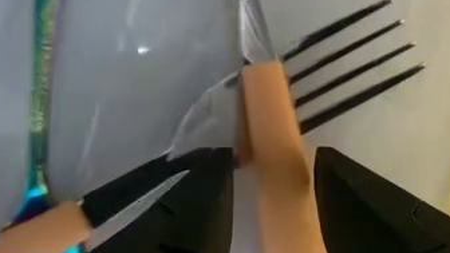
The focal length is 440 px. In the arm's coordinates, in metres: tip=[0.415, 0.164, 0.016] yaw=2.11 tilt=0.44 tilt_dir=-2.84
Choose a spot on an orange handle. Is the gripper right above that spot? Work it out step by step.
Orange handle: pixel (272, 173)
Where the gripper would land: (288, 173)
Offset right in the picture ~ -0.004 m
Offset up in the picture ~ 0.000 m
Picture right, in the arm's axes = (cos(yaw), sin(yaw)) = (cos(2.11), sin(2.11)) = (-0.513, 0.858)
Picture up, in the arm's axes = (-sin(yaw), cos(yaw)) = (-0.858, -0.513)
Move = offset right * picture right + offset up * picture up = -0.004 * (-0.513, 0.858) + 0.000 * (-0.858, -0.513) = (0.002, -0.003) m
Target = tip + move = (0.415, 0.164) + (0.002, -0.003) = (0.417, 0.161) m
Length of the move = sqrt(0.002**2 + (-0.003)**2) = 0.004 m
Lined up (within 0.02 m)? 0.004 < 0.02, so yes
